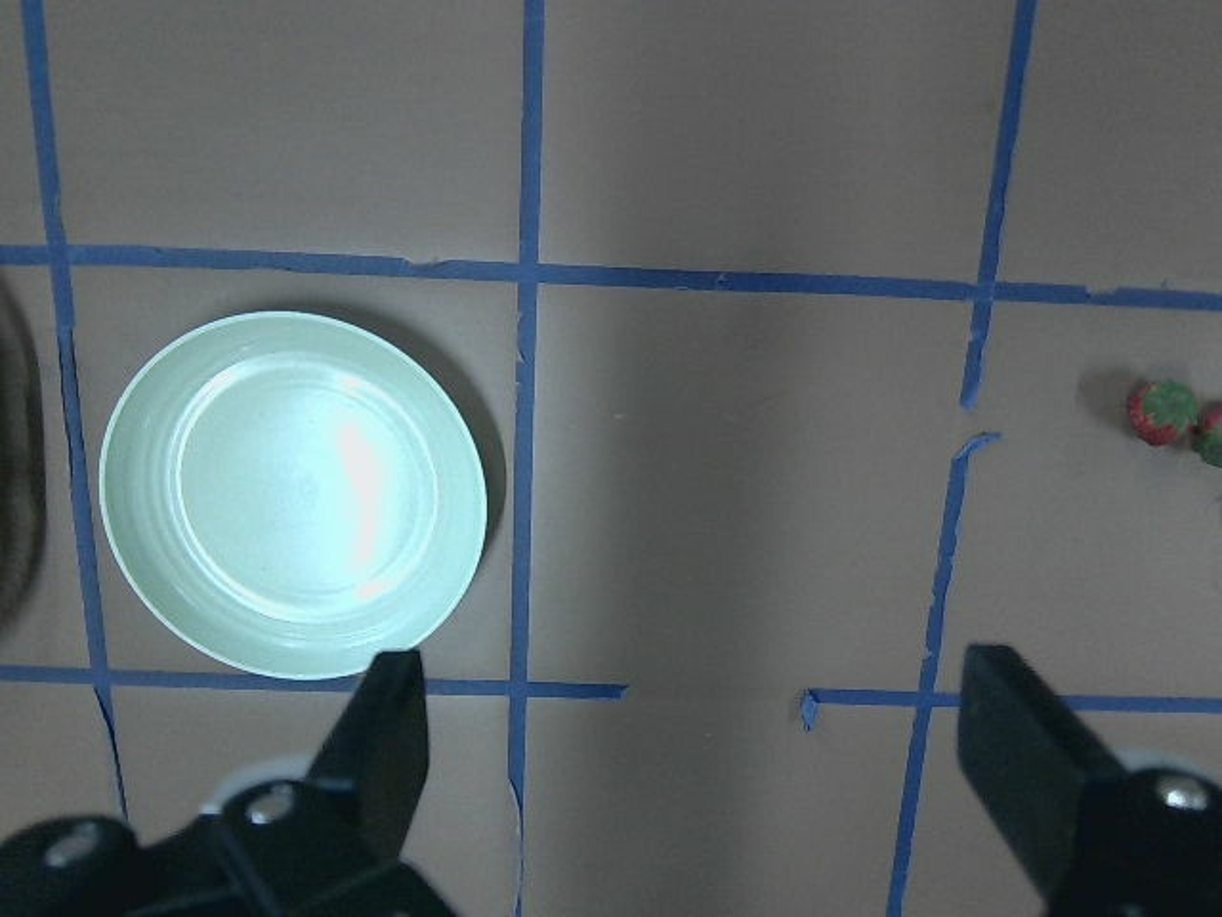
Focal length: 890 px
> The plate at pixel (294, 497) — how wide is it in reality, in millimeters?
197 millimeters.
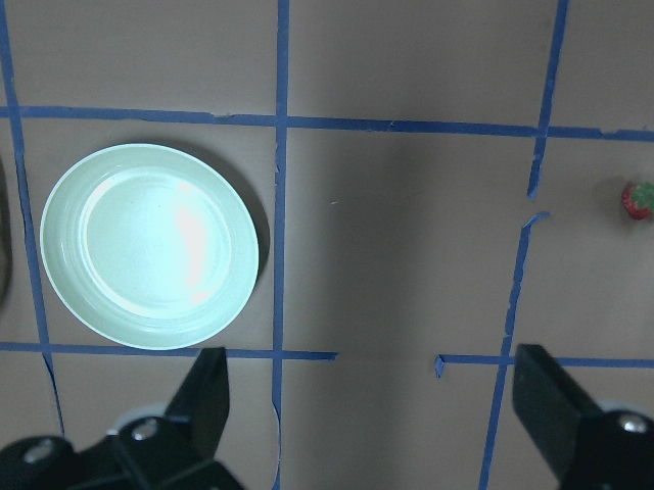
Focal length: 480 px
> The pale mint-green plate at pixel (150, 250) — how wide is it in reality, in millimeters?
196 millimeters.
